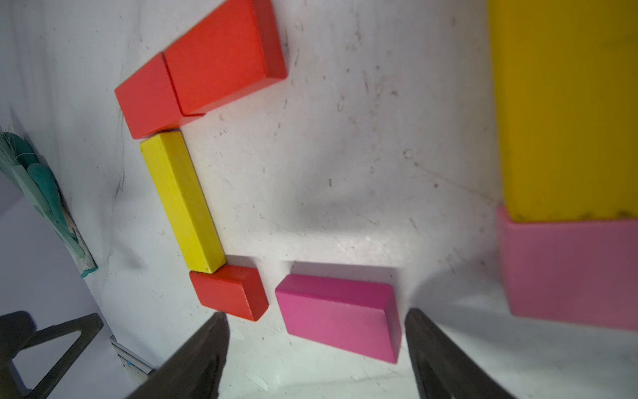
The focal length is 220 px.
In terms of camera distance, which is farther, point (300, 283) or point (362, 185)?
point (300, 283)

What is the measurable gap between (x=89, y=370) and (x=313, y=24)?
2.547ft

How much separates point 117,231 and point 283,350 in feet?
0.787

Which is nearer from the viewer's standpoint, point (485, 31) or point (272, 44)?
point (485, 31)

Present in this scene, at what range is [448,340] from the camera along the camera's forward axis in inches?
2.89

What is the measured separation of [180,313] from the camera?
24.1 centimetres

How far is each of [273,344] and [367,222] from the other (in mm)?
129

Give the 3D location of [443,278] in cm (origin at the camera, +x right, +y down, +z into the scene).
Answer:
(5.2, 3.1, 9.1)

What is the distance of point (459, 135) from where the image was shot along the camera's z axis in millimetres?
73

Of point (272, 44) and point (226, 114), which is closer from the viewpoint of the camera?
point (272, 44)

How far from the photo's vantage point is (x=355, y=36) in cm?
7.9

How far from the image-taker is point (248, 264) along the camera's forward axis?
153 millimetres

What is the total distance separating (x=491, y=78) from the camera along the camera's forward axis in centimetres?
6.5

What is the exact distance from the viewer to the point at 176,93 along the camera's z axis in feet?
0.375

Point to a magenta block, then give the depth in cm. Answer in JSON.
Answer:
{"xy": [338, 315], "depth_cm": 10.6}

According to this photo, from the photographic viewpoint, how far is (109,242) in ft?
0.950

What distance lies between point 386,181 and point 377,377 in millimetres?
108

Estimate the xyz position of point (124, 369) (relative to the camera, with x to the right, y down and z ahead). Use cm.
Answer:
(-46.4, 39.6, 54.4)
